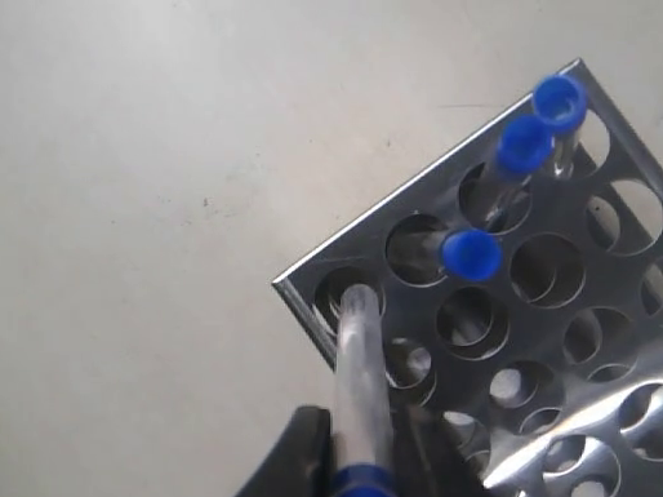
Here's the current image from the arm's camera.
[request] teleop here, will the blue cap at (559, 97) fit between the pads at 2.7 centimetres open? Reply YES or NO.
[reply] YES
[request] distance camera the blue cap at (559, 97)
A rough figure will do. Don't use digits.
[reply] fifteen centimetres
